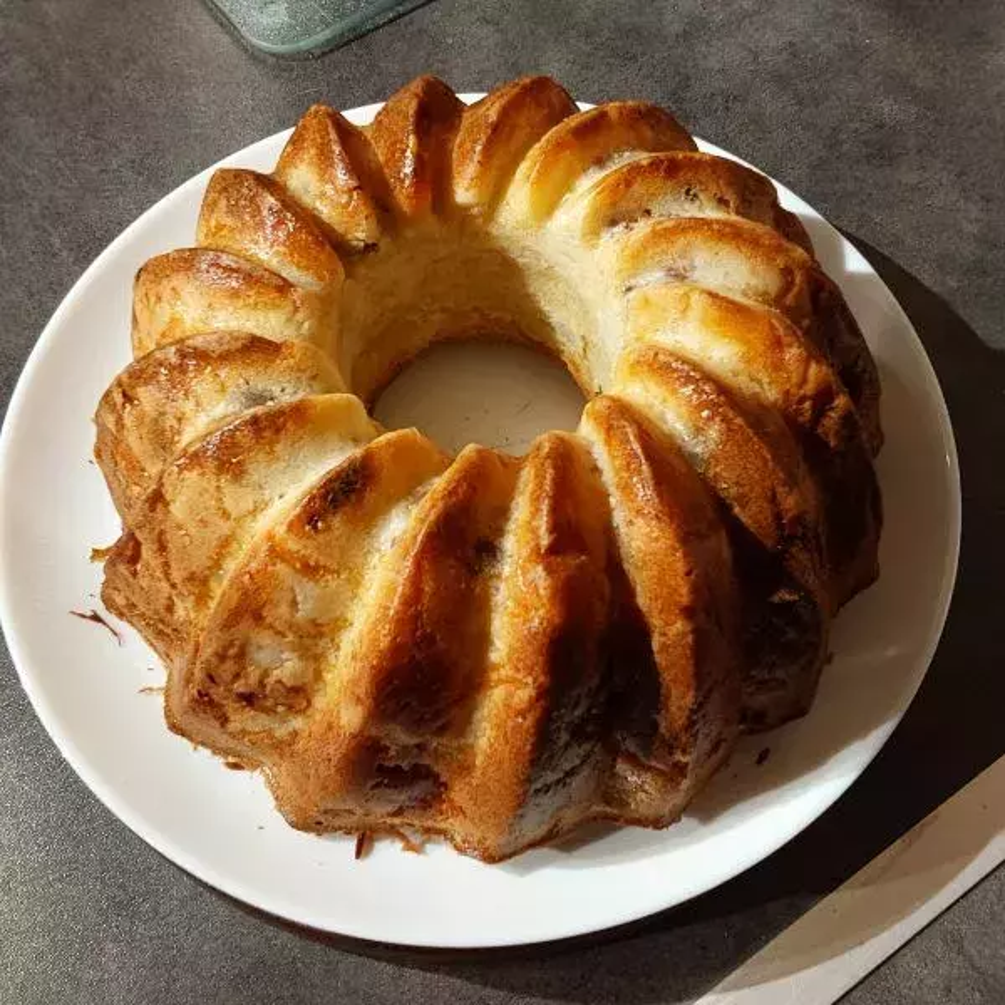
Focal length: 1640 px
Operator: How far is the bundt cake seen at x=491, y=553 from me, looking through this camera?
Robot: About 46.9 centimeters.
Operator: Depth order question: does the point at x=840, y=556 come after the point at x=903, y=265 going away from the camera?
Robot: No.
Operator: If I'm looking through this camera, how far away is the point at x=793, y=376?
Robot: About 48.9 centimeters.
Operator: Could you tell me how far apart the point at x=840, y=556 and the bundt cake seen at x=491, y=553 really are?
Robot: About 11.4 centimeters.
